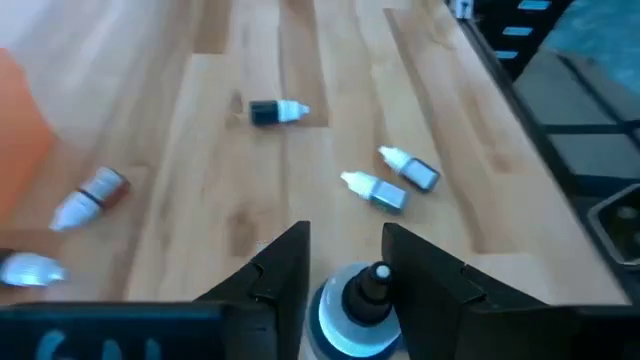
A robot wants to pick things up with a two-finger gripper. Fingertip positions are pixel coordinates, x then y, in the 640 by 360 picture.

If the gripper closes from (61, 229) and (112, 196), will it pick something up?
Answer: No

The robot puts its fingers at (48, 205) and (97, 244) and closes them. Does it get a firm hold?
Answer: Yes

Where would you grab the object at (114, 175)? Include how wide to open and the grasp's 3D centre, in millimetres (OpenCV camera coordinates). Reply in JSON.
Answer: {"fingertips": [[68, 185], [123, 230]], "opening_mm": 58, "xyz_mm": [-151, 16, 213]}

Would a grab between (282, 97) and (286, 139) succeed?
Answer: Yes

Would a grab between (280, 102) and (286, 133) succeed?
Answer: Yes

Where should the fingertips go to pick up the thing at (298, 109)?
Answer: [[233, 118], [324, 115]]

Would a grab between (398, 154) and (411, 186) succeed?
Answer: No

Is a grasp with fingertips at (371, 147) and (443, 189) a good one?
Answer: Yes

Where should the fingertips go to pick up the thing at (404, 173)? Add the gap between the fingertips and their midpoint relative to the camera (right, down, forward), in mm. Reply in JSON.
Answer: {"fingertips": [[392, 183], [416, 156]], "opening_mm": 39, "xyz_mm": [66, -11, 259]}

